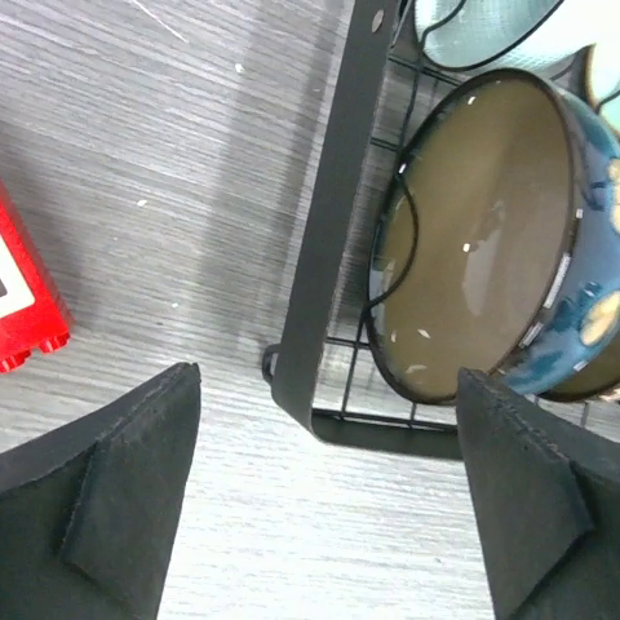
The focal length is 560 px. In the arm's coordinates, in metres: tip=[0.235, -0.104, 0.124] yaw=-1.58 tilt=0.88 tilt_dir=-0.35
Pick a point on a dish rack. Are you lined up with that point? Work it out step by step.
Dish rack: pixel (314, 330)
Where the gripper would land, going straight down: (236, 338)
Error right in the image ≈ 0.018 m
Error up in the image ≈ 0.008 m
Image right, in the arm's axes = (cos(yaw), sin(yaw)) = (cos(-1.58), sin(-1.58)) = (-0.009, -1.000)
Image up, in the arm's axes = (-sin(yaw), cos(yaw)) = (1.000, -0.009)
Move = error right * image right + error up * image up = 0.018 * (-0.009, -1.000) + 0.008 * (1.000, -0.009) = (0.008, -0.018) m
New position = tip + move = (0.235, -0.104) + (0.008, -0.018) = (0.243, -0.122) m
Distance to move = sqrt(0.008^2 + (-0.018)^2) = 0.01970 m
Lined up (within 0.02 m)? 0.01970 < 0.02, so yes
